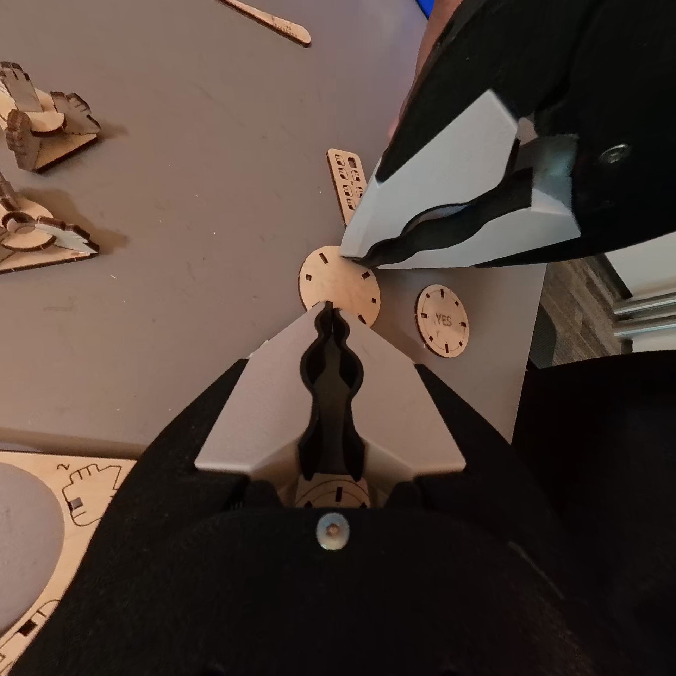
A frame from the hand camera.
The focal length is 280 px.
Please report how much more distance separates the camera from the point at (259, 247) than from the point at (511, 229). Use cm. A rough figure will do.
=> 4
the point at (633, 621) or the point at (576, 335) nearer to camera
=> point at (633, 621)
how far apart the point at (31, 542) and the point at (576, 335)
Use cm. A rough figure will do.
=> 267
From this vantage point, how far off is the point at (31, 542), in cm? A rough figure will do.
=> 9
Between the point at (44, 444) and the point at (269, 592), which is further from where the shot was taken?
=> point at (44, 444)
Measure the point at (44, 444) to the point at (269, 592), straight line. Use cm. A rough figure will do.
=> 10
